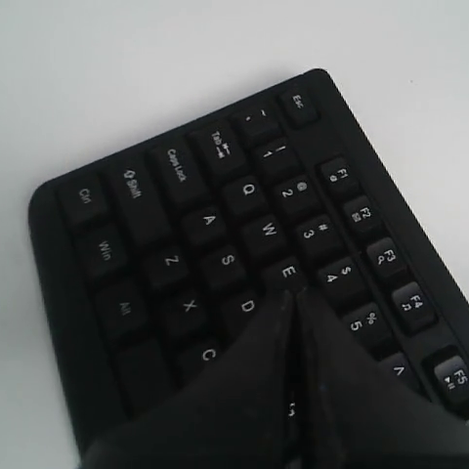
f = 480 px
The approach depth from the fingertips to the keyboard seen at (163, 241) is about 0.073 meters.
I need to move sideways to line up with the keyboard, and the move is 0.049 meters to the left.
